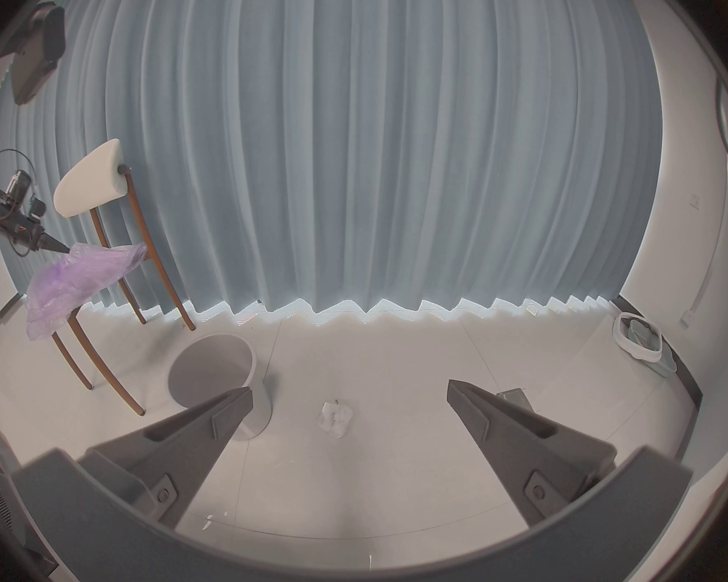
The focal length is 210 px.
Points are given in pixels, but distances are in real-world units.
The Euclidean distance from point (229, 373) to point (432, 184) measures 85.3 cm.
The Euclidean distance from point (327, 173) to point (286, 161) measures 14.3 cm.
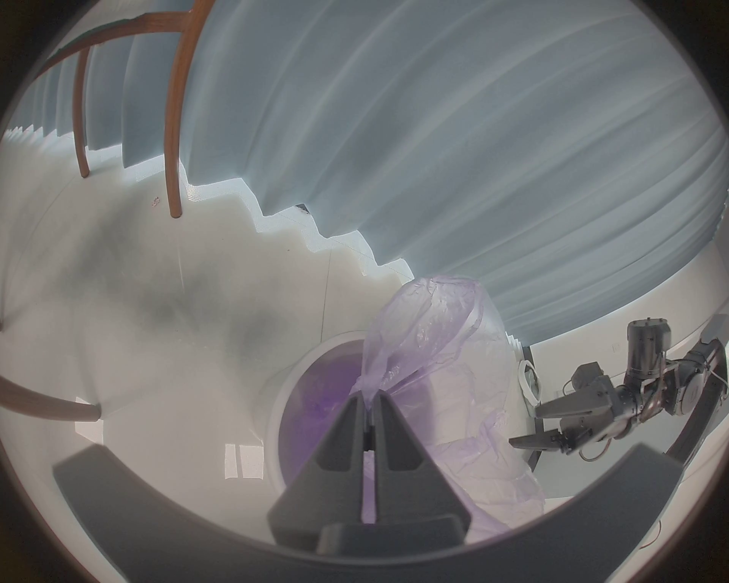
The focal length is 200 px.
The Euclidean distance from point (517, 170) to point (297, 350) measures 62.1 cm.
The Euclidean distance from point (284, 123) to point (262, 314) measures 39.4 cm.
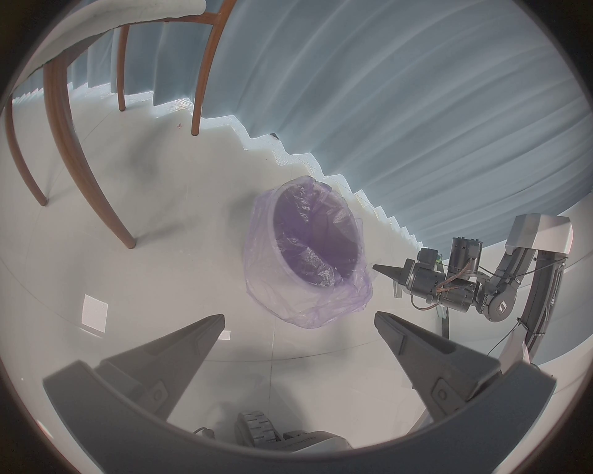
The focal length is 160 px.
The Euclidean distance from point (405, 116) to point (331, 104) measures 26.1 cm.
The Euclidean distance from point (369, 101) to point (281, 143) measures 42.1 cm.
